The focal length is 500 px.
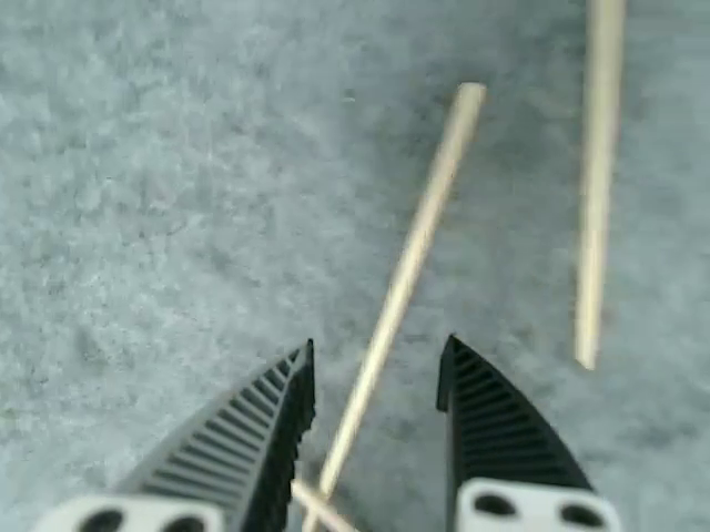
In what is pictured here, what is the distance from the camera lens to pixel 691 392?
0.19 meters

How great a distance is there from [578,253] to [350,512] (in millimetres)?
152

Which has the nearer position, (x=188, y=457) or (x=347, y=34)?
(x=188, y=457)

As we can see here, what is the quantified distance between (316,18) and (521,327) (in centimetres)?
12.6

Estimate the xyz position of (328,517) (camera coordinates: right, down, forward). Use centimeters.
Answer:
(-0.6, 11.6, 22.7)

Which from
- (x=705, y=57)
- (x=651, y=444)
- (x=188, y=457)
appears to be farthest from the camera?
(x=651, y=444)

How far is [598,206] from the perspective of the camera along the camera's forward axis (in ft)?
0.55

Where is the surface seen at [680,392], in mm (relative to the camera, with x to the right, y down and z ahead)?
(128, 51, 191)

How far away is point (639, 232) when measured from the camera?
0.17 m

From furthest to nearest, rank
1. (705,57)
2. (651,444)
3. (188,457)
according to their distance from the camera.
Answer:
(651,444) > (705,57) > (188,457)

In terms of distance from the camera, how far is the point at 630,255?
170 mm

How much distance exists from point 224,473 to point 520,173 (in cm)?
12.8

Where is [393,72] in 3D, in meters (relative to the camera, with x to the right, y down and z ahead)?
(0.015, -0.056, 0.151)

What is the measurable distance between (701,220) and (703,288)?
26mm

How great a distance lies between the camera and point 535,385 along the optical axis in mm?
195

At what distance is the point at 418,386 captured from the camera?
0.659 feet

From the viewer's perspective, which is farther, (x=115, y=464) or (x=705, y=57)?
(x=115, y=464)

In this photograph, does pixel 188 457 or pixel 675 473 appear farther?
pixel 675 473

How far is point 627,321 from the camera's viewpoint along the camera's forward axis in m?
0.18

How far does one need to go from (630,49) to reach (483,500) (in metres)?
0.14

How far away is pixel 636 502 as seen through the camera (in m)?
0.21

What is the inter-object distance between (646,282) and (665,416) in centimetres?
6.1

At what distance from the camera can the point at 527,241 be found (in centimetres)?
17.3
